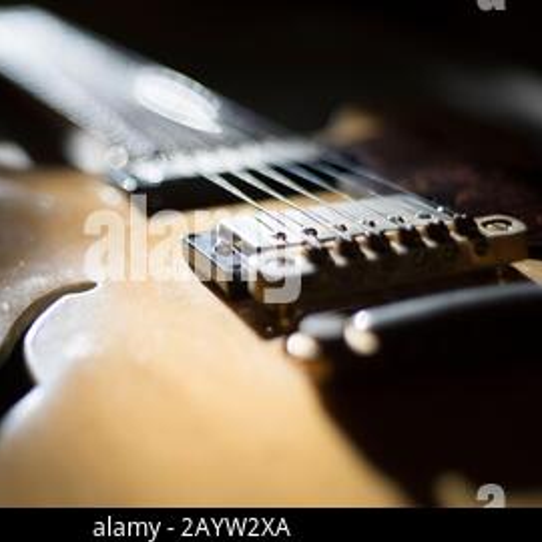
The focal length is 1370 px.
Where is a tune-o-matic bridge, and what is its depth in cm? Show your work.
Location: (348, 249)
Edge pixels: (191, 261), (520, 237)
Size in the image = √((520 − 191)² + (261 − 237)²) = 330 px
Real size ≈ 9.2 cm
Depth = focal length × real size / size in the image = 1370 × 9.2 / 330 = 38.2 cm
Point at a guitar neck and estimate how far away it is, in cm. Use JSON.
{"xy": [107, 85], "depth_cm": 55.2}
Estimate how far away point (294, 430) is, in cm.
33.1
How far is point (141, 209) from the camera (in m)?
0.44
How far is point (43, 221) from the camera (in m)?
0.43
